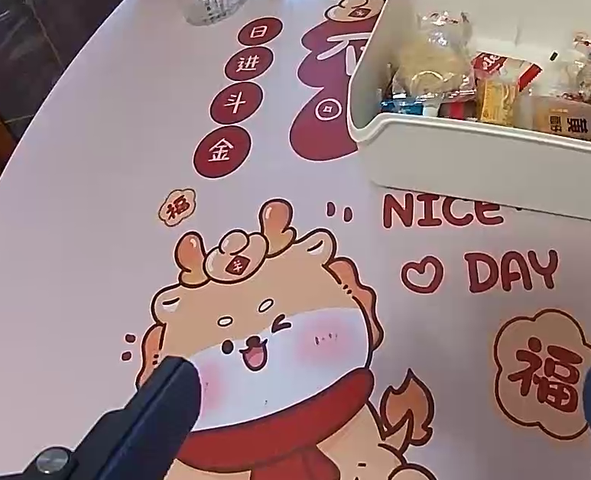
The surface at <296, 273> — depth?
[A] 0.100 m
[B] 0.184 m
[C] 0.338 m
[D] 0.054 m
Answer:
[C] 0.338 m
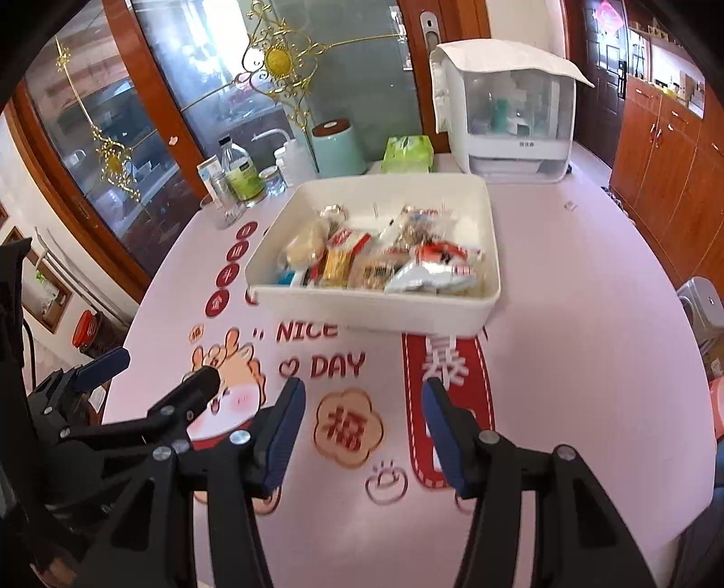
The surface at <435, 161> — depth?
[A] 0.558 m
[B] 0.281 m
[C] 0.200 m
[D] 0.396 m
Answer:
[A] 0.558 m
